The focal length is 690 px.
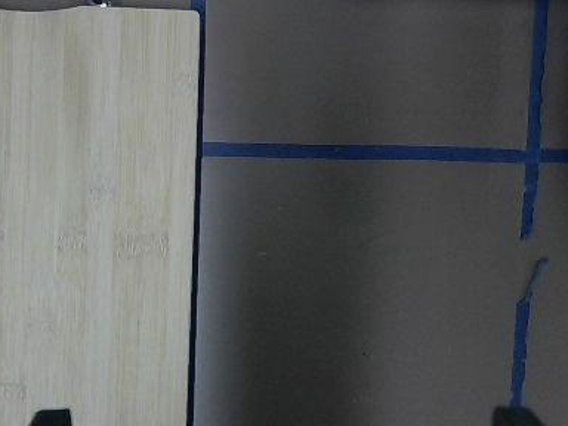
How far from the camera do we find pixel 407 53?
1.585ft

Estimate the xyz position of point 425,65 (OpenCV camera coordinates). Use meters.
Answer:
(0.098, -0.103, 0.485)

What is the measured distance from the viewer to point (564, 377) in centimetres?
52.1

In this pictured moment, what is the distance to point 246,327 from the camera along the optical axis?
49.6 centimetres

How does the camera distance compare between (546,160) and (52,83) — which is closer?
(52,83)

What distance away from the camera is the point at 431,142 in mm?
491

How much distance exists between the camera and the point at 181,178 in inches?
18.31

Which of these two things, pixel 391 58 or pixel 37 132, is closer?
pixel 37 132

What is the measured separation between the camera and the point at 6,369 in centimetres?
46.7

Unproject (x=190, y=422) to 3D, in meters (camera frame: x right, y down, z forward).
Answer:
(-0.068, 0.151, 0.499)

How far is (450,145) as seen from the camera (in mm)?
492

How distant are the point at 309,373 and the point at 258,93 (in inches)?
8.04

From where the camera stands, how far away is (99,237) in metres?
0.46

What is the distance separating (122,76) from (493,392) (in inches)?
13.69

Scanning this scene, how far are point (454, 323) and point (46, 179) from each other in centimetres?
30.5

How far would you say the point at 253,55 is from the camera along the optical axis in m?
0.47

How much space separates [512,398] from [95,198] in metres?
0.33

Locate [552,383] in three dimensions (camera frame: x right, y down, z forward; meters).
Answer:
(0.193, 0.123, 0.521)

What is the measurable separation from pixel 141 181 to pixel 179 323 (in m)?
0.10

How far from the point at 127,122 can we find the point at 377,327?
0.23 metres

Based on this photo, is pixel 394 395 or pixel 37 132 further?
pixel 394 395
